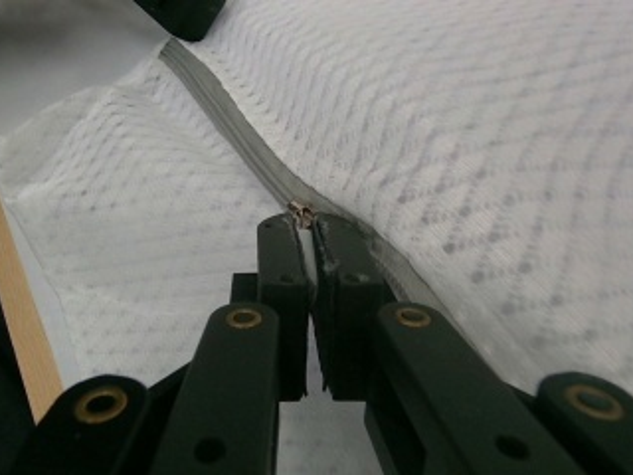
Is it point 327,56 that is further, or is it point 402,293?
point 327,56

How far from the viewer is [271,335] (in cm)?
6.5

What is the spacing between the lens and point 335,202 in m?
0.114

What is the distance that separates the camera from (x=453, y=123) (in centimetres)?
12.2

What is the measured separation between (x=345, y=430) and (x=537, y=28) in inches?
4.80

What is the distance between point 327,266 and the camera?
0.083 meters

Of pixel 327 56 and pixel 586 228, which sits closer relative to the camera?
pixel 586 228

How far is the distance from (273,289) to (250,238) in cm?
5.1

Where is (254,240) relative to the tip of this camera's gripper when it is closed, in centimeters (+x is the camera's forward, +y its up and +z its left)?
(1.1, 0.6, 1.7)

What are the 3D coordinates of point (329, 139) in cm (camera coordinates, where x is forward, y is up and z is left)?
(13.6, 3.1, -0.4)

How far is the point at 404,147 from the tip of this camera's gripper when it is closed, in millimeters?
42

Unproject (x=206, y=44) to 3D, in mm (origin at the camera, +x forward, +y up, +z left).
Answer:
(169, 78, 44)

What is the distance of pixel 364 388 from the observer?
0.079m

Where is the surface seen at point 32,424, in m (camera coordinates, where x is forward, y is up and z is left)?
(0.181, -0.084, 0.127)

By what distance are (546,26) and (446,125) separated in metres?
0.041

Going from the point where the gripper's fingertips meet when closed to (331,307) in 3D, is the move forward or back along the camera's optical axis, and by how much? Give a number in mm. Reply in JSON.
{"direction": "back", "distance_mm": 36}

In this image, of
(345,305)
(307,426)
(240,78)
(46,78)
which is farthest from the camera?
(46,78)

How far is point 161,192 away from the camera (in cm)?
14.5

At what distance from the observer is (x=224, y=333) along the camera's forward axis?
65mm

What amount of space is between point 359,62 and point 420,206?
5.7 centimetres

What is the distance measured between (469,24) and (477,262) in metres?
0.076

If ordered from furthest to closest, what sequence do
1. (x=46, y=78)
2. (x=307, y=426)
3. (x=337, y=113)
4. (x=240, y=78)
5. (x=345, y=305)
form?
(x=46, y=78) > (x=240, y=78) > (x=337, y=113) > (x=307, y=426) > (x=345, y=305)

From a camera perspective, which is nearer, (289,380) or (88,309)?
(289,380)

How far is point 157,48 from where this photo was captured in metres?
0.173

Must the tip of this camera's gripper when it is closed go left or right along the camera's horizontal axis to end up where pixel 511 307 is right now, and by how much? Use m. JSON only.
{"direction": "right", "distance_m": 0.046}

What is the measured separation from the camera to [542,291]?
10.2 cm

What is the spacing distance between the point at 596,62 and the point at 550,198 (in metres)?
0.041
